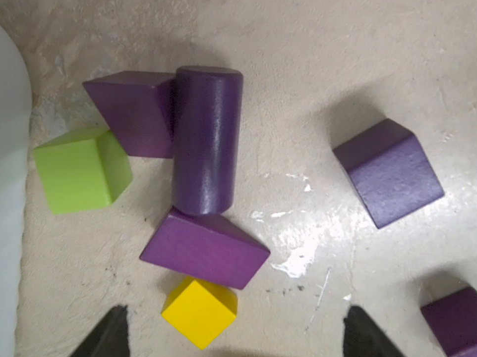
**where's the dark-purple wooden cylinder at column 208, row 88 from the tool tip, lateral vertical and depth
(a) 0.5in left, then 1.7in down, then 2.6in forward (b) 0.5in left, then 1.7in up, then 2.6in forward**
(b)

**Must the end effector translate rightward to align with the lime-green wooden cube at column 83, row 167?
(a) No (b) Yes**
(a)

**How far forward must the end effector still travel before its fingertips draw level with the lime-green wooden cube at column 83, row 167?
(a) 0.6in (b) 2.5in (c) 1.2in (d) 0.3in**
(b)

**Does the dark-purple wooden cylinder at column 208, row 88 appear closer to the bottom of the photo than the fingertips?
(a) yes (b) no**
(b)

